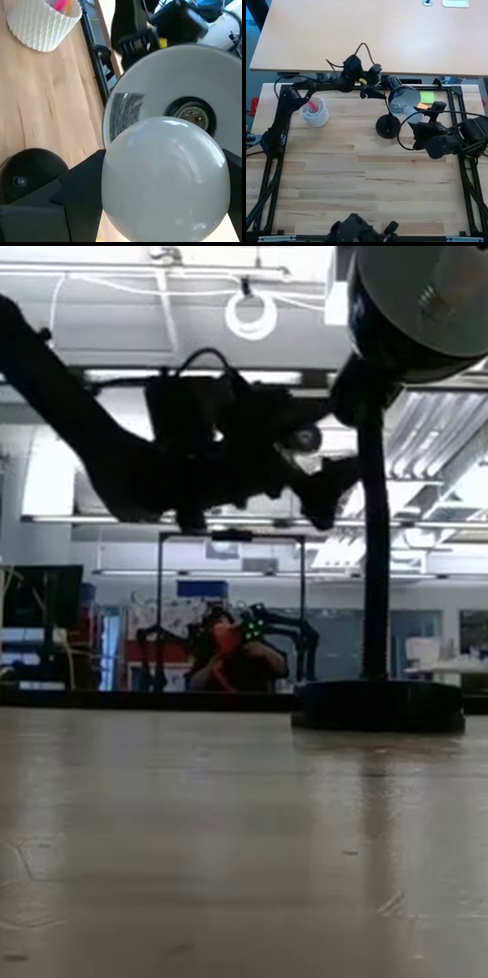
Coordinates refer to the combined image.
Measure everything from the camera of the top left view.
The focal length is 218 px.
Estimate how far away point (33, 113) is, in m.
0.433
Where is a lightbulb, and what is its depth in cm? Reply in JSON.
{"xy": [163, 177], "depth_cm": 8.1}
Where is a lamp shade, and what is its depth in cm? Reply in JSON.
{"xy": [219, 84], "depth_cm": 18.0}
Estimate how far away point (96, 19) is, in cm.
76.0
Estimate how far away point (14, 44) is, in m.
0.469
